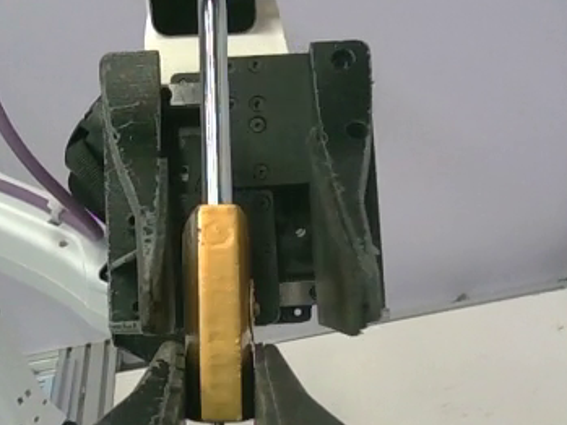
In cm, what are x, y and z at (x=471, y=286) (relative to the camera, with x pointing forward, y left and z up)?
(99.8, -29.0, -11.6)

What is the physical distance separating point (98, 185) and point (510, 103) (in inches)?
26.40

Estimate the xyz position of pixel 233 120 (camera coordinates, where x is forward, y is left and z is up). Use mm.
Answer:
(235, 19, 33)

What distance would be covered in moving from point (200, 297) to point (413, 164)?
76.6 cm

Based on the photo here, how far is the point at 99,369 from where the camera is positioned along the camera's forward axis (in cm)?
87.7

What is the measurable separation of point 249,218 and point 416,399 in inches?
24.13

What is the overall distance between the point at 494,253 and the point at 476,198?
0.349ft

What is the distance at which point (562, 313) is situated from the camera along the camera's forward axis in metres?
0.88

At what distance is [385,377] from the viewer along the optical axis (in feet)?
2.65

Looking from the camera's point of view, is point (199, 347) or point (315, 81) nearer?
point (199, 347)

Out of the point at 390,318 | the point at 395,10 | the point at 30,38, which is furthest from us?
the point at 390,318

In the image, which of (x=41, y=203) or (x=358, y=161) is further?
(x=41, y=203)

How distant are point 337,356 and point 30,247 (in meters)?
0.54

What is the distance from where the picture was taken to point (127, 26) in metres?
0.73

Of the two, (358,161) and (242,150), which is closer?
(358,161)

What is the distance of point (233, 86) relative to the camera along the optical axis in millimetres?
238

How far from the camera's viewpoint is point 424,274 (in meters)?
0.97

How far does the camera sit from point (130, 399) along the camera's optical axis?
0.10 m

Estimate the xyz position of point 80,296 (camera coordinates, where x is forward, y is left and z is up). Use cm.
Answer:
(38.1, 12.6, -5.2)

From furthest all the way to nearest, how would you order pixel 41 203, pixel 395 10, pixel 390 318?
pixel 390 318 > pixel 395 10 > pixel 41 203

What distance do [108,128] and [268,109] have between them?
59 millimetres

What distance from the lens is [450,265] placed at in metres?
0.97

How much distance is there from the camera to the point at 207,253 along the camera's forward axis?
14.2cm
